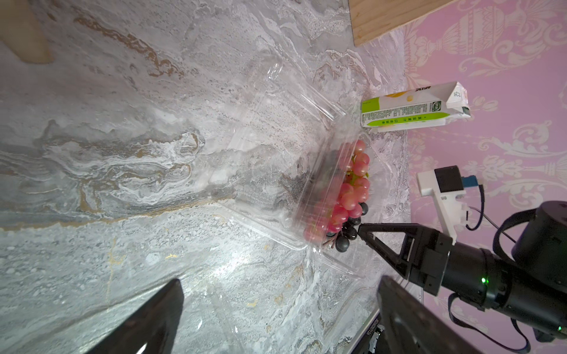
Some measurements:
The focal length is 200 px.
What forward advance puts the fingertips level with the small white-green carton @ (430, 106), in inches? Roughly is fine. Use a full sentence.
Projected onto the approach axis, the distance from the fingertips to the small white-green carton @ (430, 106) comes to 9in.
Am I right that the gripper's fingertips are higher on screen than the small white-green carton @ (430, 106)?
No.
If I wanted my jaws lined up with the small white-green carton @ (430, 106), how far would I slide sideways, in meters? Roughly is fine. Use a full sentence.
Measured left/right from the fingertips, the small white-green carton @ (430, 106) sits 0.21m right.
